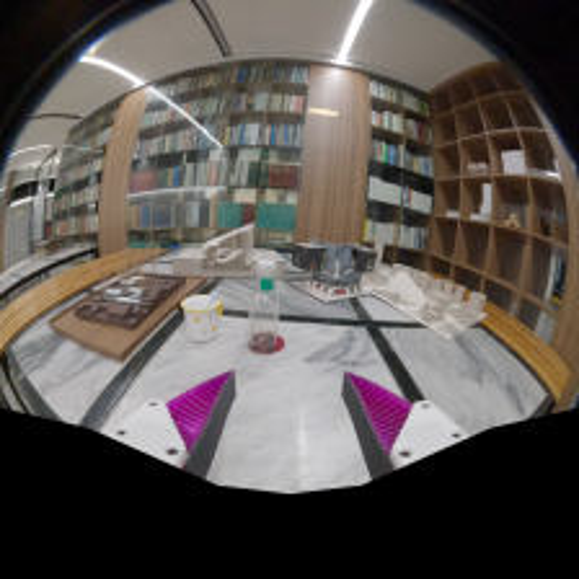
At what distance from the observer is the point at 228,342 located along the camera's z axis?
53.4 centimetres

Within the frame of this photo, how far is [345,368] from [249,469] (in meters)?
0.315

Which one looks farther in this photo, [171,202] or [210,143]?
[171,202]

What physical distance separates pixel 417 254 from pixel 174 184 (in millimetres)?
3218

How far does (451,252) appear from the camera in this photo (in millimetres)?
2291

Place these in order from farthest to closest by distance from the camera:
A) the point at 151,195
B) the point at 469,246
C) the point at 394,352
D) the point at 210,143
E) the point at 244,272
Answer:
1. the point at 151,195
2. the point at 210,143
3. the point at 469,246
4. the point at 244,272
5. the point at 394,352

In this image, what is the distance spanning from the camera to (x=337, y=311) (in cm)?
78.2

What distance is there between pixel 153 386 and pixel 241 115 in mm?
2780

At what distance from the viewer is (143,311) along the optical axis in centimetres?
55.1

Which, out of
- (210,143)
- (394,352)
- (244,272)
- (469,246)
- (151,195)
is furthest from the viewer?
(151,195)

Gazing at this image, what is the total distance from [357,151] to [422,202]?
101.2cm

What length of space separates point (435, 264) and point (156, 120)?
419.7cm

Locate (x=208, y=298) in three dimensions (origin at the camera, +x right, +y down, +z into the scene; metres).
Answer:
(-0.212, 0.025, 0.559)

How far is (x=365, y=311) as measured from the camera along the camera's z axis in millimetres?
800

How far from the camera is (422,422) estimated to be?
76 mm

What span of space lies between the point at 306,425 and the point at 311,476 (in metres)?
0.102

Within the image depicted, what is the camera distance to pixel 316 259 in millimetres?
912

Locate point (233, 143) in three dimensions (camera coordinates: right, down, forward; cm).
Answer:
(-62.6, -162.5, 209.1)

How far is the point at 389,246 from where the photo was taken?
8.584 ft

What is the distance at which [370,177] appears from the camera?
7.281 feet

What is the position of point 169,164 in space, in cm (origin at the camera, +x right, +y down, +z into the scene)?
(-146.6, -151.5, 214.2)

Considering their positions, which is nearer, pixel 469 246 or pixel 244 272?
pixel 244 272

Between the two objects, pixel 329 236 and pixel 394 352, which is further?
pixel 329 236
